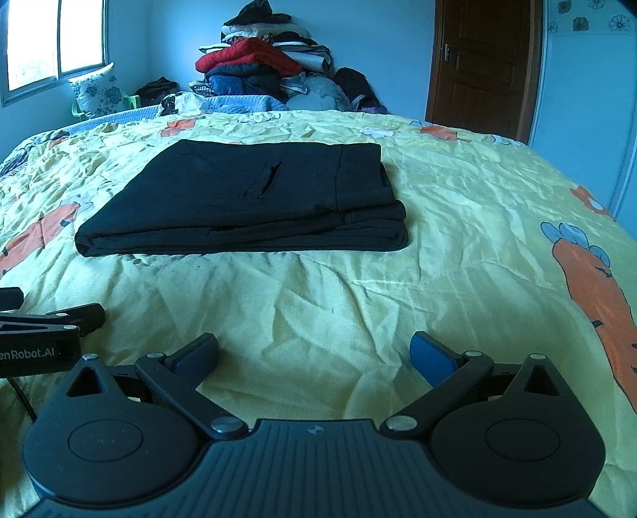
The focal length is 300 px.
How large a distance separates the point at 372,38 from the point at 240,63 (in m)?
1.106

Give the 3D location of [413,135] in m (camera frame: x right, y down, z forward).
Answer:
(0.179, -0.241, 0.482)

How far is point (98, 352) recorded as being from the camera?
0.436 ft

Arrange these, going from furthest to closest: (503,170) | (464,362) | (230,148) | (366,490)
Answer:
(503,170) > (230,148) > (464,362) > (366,490)

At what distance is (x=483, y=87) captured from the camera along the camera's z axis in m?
1.757

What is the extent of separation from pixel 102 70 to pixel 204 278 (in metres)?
2.557

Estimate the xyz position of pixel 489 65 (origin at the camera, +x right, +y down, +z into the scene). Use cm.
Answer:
(136.7, -159.0, 162.1)

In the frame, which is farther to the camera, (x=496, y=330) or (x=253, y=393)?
(x=496, y=330)

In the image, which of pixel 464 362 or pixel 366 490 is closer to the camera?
pixel 366 490

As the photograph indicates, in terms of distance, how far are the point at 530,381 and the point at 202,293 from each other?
0.174 m

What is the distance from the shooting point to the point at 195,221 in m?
0.198

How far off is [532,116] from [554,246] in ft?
4.369

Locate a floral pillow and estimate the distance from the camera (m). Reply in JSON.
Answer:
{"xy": [96, 92], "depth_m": 1.481}

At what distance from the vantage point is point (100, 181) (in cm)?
33.8

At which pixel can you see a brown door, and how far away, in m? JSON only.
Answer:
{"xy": [486, 68], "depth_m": 1.648}

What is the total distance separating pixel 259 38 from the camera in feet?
5.010

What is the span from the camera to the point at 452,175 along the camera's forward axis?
1.101ft

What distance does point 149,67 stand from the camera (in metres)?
2.110

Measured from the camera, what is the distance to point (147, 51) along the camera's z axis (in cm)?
200.8
